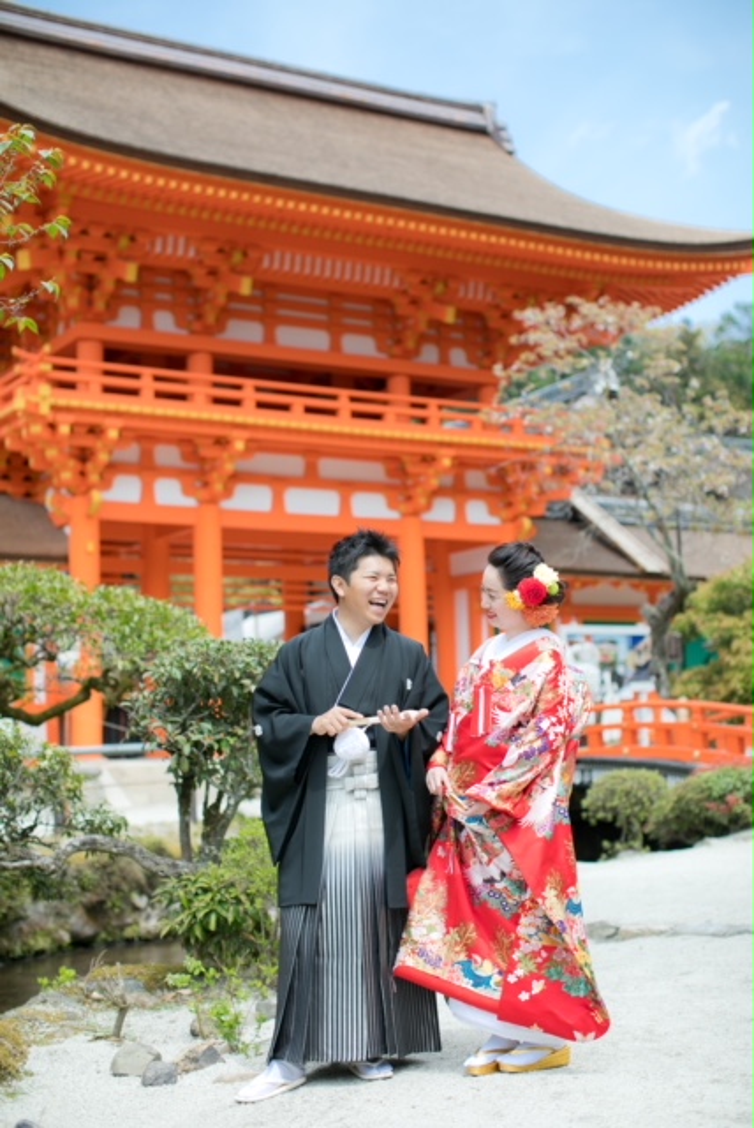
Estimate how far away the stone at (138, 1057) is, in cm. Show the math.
Edges: (112, 1059), (161, 1059)
True size: about 17.5 cm
Size in pixels = 161 - 112 = 49 px
Focal length: about 1370 px
Depth = focal length * true size / size in pixels = 1370 * 17.5 / 49 = 489.3 cm
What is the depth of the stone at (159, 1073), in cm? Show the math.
Edges: (142, 1074), (178, 1074)
True size: about 12.4 cm
Size in pixels = 178 - 142 = 36 px
Depth = focal length * true size / size in pixels = 1370 * 12.4 / 36 = 471.9 cm
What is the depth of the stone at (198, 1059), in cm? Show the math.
Edges: (178, 1067), (221, 1051)
True size: about 15.9 cm
Size in pixels = sqrt((221 - 178)^2 + (1067 - 1051)^2) = 46 px
Depth = focal length * true size / size in pixels = 1370 * 15.9 / 46 = 473.5 cm
